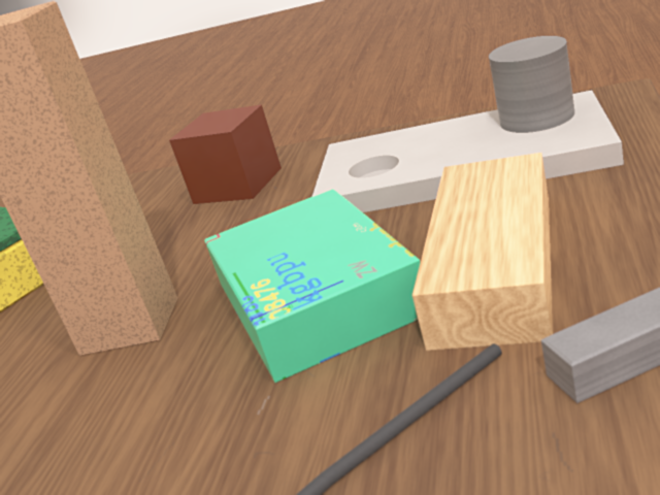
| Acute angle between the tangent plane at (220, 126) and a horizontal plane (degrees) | 0 |
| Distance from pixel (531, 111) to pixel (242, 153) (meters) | 0.156 |
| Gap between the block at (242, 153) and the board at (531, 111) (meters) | 0.035 |
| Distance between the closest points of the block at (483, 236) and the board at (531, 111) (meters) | 0.017 |
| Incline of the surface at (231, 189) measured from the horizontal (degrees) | 90 |
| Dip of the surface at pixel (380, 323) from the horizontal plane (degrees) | 90 |
